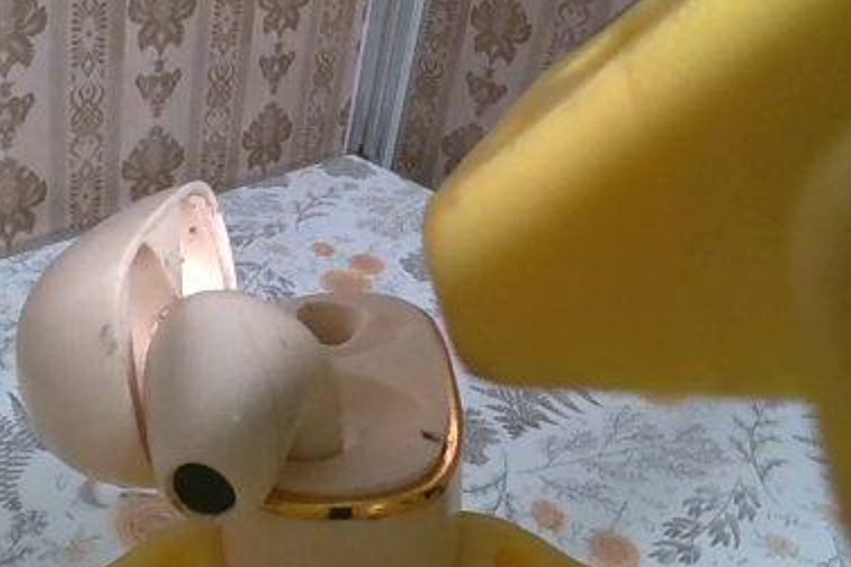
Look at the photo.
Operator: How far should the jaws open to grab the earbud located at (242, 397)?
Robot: 16 millimetres.
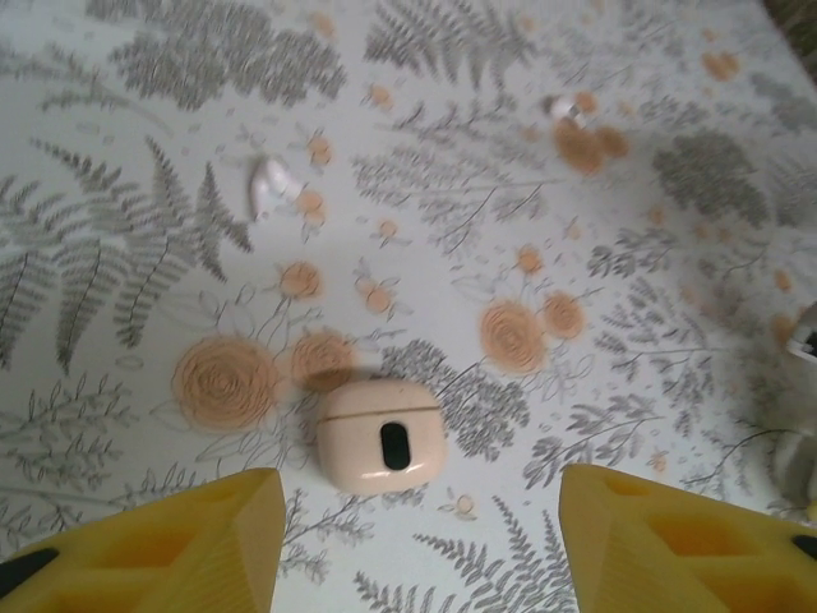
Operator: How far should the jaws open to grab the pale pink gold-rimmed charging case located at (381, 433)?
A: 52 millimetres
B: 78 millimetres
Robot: A
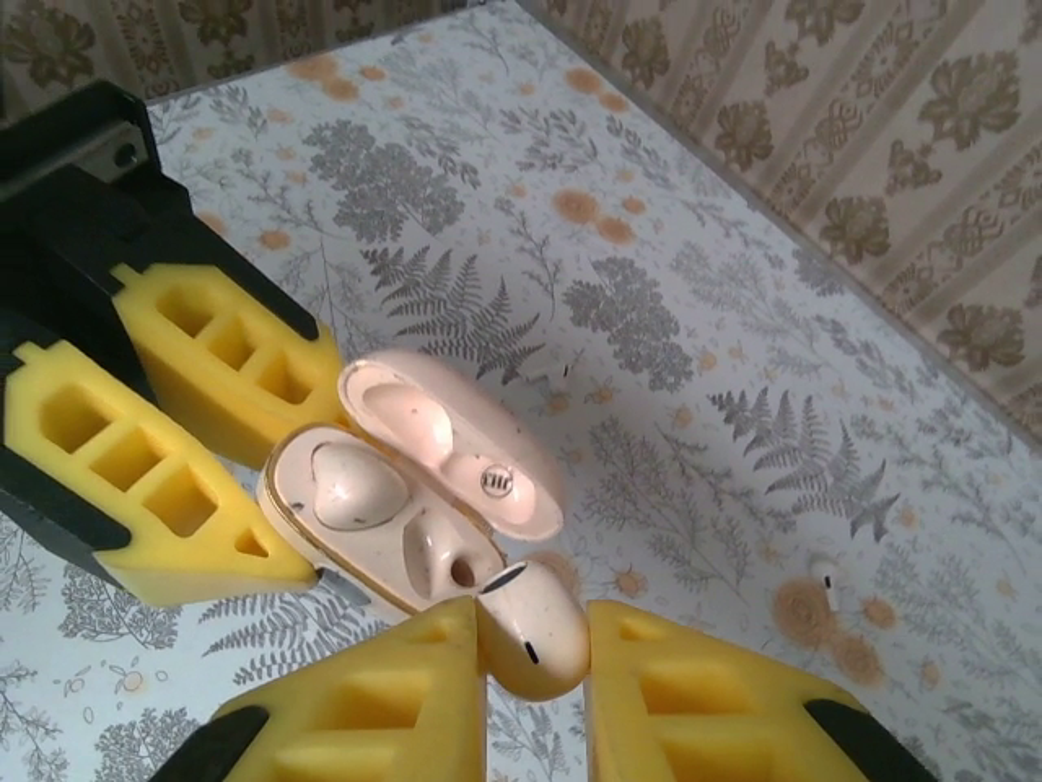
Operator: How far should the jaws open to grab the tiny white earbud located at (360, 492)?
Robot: 17 millimetres.
